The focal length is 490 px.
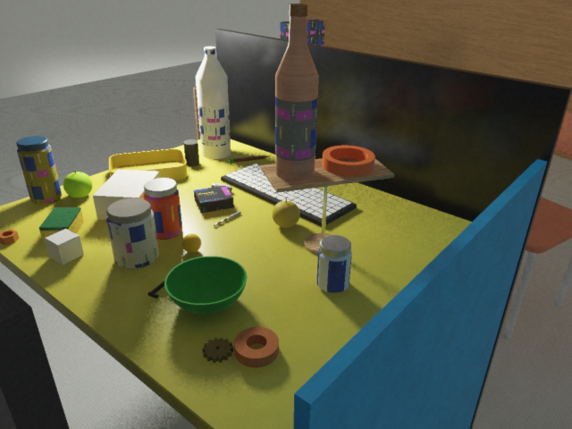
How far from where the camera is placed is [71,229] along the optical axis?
1.05m

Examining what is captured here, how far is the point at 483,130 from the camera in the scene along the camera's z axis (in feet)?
3.53

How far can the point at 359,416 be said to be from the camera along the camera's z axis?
58.3cm

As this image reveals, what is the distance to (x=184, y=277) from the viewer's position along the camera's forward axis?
2.939 feet

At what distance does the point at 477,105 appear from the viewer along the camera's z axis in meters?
1.06

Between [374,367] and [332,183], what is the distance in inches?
16.41

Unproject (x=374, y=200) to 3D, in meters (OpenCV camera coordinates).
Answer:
(0.226, -0.035, 1.229)

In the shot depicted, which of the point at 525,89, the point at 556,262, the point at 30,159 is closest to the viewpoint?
the point at 525,89

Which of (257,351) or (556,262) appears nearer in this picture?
(257,351)

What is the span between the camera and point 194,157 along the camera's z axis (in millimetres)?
1393

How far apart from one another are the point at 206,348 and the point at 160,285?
19.3 cm

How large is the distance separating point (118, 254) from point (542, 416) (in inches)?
60.90

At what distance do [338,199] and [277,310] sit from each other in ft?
1.38

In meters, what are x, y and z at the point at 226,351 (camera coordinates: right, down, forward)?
(-0.092, 0.213, 0.758)

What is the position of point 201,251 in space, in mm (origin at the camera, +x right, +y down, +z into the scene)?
(-176, 77, 1018)

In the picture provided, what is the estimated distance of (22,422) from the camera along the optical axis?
220mm

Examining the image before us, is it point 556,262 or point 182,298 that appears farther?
point 556,262

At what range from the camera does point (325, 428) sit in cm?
50.8

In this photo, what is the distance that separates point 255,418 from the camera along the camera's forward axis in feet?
2.17

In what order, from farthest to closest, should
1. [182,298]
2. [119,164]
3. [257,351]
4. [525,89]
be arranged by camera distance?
1. [119,164]
2. [525,89]
3. [182,298]
4. [257,351]

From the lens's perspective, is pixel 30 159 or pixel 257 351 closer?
pixel 257 351

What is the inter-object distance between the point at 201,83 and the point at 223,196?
14.60 inches

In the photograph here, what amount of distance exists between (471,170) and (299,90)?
521 millimetres
